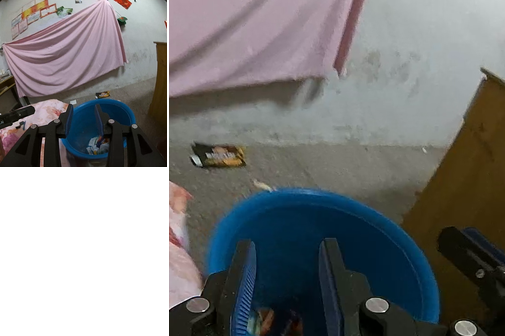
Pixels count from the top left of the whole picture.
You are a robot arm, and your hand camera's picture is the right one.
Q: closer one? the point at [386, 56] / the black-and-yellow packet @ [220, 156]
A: The black-and-yellow packet @ [220, 156].
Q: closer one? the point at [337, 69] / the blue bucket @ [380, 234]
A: The blue bucket @ [380, 234].
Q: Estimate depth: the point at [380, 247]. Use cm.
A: Roughly 40.7 centimeters.
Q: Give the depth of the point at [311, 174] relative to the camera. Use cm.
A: Roughly 131.6 centimeters.
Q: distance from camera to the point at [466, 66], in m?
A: Roughly 1.847 meters.
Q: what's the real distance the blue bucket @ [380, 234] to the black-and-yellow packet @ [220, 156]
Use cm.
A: Roughly 91.1 centimeters.
